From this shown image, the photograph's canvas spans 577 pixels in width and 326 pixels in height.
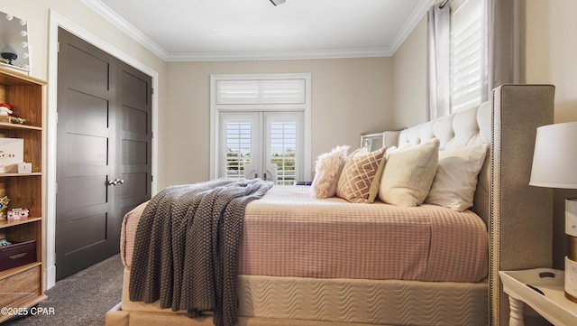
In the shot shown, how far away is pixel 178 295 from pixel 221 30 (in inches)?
120

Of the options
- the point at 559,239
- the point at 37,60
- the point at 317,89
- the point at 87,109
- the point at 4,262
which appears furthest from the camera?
the point at 317,89

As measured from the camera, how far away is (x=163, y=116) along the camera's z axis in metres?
3.99

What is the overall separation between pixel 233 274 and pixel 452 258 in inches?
41.7

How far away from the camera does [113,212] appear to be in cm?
294

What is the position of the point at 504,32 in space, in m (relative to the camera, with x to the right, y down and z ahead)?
(1.24, -0.75, 1.51)

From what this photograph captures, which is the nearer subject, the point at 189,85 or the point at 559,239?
the point at 559,239

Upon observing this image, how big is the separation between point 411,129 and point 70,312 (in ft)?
10.1

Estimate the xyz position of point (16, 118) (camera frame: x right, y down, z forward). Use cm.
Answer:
(-185, -30, 179)

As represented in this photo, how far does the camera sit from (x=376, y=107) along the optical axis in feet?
12.5

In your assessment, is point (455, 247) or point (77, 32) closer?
point (455, 247)

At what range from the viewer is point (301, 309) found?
1.30 metres

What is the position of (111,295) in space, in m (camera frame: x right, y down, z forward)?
(-1.37, 1.02, 2.02)

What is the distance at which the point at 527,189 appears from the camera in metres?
1.15

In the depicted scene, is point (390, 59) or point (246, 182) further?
point (390, 59)

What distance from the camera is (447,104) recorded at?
7.59ft

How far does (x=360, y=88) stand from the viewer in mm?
3824

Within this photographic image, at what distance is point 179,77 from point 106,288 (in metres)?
3.01

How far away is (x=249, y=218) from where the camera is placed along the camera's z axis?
135 cm

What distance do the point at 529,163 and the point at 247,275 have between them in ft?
4.57

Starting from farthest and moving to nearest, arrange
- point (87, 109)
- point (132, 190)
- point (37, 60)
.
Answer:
point (132, 190)
point (87, 109)
point (37, 60)

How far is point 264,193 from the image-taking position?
1.93 metres

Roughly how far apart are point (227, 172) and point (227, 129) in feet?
2.16
